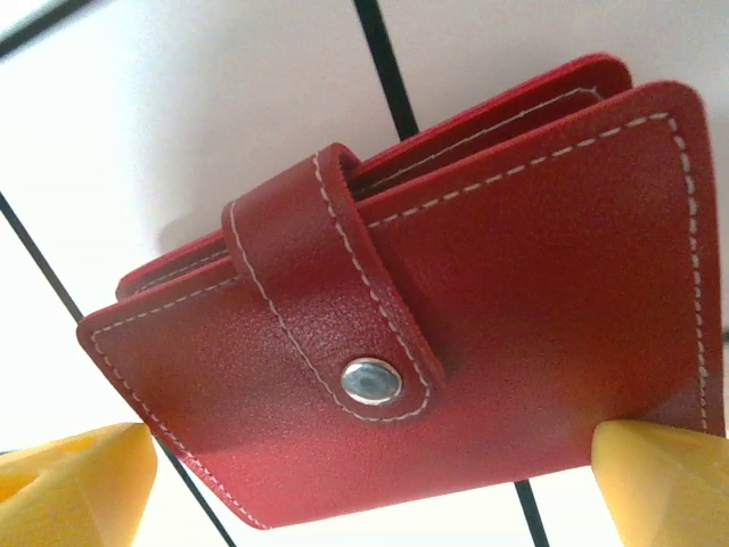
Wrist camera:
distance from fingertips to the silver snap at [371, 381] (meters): 0.026
